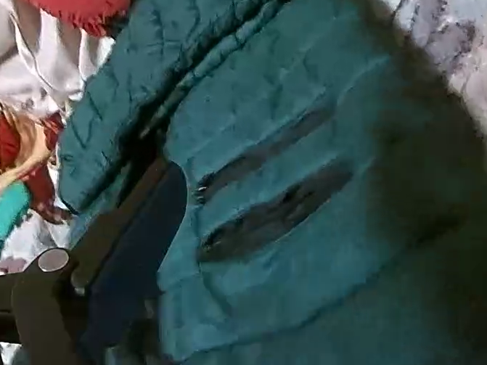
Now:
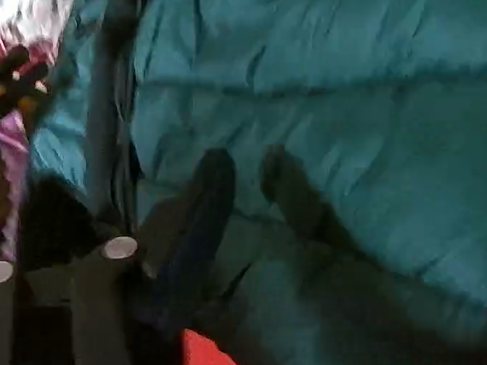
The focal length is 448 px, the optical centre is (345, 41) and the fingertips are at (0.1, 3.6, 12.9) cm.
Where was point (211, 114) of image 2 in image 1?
[259, 359]
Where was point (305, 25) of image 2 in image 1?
[309, 267]
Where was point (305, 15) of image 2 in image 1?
[304, 260]
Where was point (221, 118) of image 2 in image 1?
[269, 358]
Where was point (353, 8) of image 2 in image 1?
[339, 240]
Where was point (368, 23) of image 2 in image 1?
[354, 244]
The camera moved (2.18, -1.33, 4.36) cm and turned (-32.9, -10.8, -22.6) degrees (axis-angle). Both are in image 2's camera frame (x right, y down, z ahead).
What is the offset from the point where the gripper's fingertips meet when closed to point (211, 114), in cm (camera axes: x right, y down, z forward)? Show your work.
Same point in image 1: (259, 359)
Lens distortion: too large to triangulate
Depth by eye ≈ 16.3 cm
Right of the camera ≈ -5.1 cm
Down from the camera ≈ 2.8 cm
From the fingertips = (right, down, depth) - fingertips = (-5.1, 2.8, 16.3) - (0.1, 3.6, 12.9) = (-5.2, -0.8, 3.4) cm
Would the fingertips close on that exact spot? no
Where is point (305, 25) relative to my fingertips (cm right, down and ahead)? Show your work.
Same point in image 1: (309, 267)
Lens distortion: too large to triangulate
Depth by eye ≈ 13.9 cm
Right of the camera = (x - centre x) * depth / focal length = (305 - 345) * 13.9 / 448 = -1.2 cm
Down from the camera = (y - centre y) * depth / focal length = (25 - 41) * 13.9 / 448 = -0.5 cm
From the fingertips = (right, down, depth) - fingertips = (-1.2, -0.5, 13.9) - (0.1, 3.6, 12.9) = (-1.3, -4.1, 1.0) cm
Would the fingertips close on that exact spot? no
